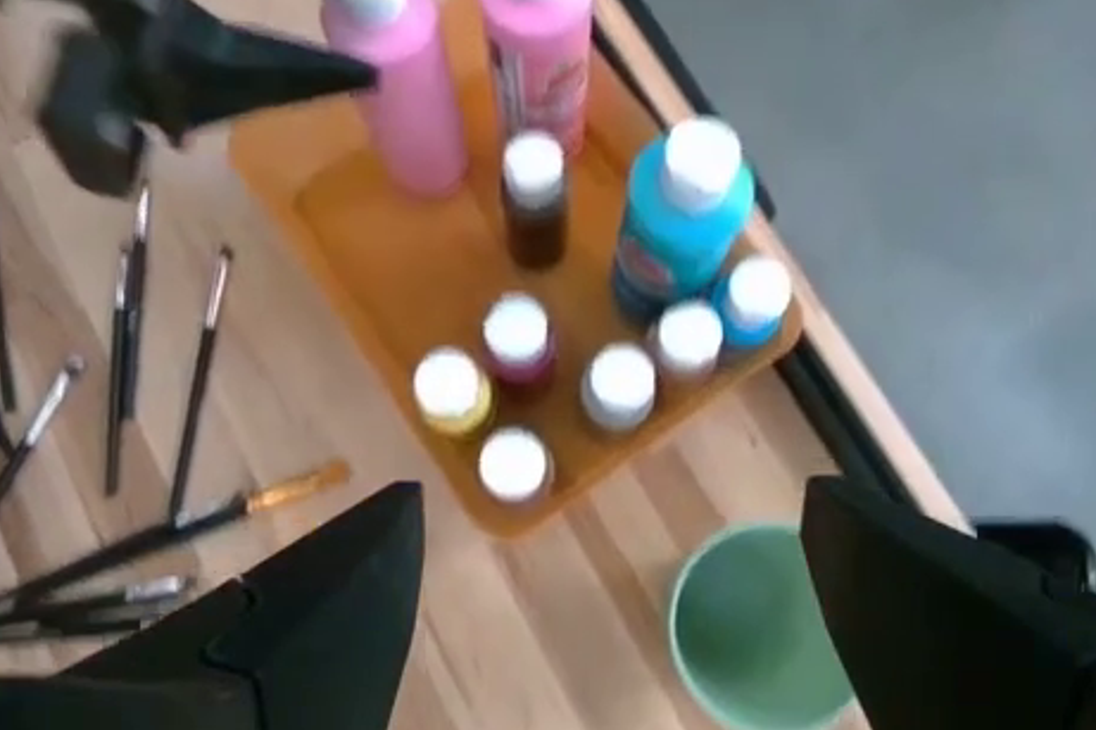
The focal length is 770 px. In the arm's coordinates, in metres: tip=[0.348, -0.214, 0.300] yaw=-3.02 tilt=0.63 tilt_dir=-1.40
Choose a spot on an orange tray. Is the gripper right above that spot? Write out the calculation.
Orange tray: pixel (405, 255)
Spot straight below the gripper: (597, 563)
Gap right in the image ≈ -0.108 m
Gap up in the image ≈ 0.170 m
Image right, in the arm's axes = (cos(yaw), sin(yaw)) = (cos(-3.02), sin(-3.02)) = (-0.993, -0.121)
Image up, in the arm's axes = (-sin(yaw), cos(yaw)) = (0.121, -0.993)
Move = gap right × image right + gap up × image up = -0.108 × (-0.993, -0.121) + 0.170 × (0.121, -0.993) = (0.128, -0.156) m
New position = tip + move = (0.348, -0.214) + (0.128, -0.156) = (0.476, -0.370) m
Distance to move = √(0.128² + (-0.156)²) = 0.202 m
Lined up (within 0.02 m)? 0.202 ≥ 0.02, so no
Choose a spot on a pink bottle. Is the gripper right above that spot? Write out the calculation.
Pink bottle: pixel (517, 1)
Spot straight below the gripper: (597, 563)
Gap right in the image ≈ -0.033 m
Gap up in the image ≈ 0.220 m
Image right, in the arm's axes = (cos(yaw), sin(yaw)) = (cos(-3.02), sin(-3.02)) = (-0.993, -0.121)
Image up, in the arm's axes = (-sin(yaw), cos(yaw)) = (0.121, -0.993)
Move = gap right × image right + gap up × image up = -0.033 × (-0.993, -0.121) + 0.220 × (0.121, -0.993) = (0.059, -0.214) m
New position = tip + move = (0.348, -0.214) + (0.059, -0.214) = (0.407, -0.428) m
Distance to move = √(0.059² + (-0.214)²) = 0.222 m
Lined up (within 0.02 m)? 0.222 ≥ 0.02, so no
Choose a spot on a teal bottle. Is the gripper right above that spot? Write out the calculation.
Teal bottle: pixel (690, 203)
Spot straight below the gripper: (597, 563)
Gap right in the image ≈ 0.034 m
Gap up in the image ≈ 0.126 m
Image right, in the arm's axes = (cos(yaw), sin(yaw)) = (cos(-3.02), sin(-3.02)) = (-0.993, -0.121)
Image up, in the arm's axes = (-sin(yaw), cos(yaw)) = (0.121, -0.993)
Move = gap right × image right + gap up × image up = 0.034 × (-0.993, -0.121) + 0.126 × (0.121, -0.993) = (-0.019, -0.129) m
New position = tip + move = (0.348, -0.214) + (-0.019, -0.129) = (0.329, -0.343) m
Distance to move = √((-0.019)² + (-0.129)²) = 0.130 m
Lined up (within 0.02 m)? 0.130 ≥ 0.02, so no
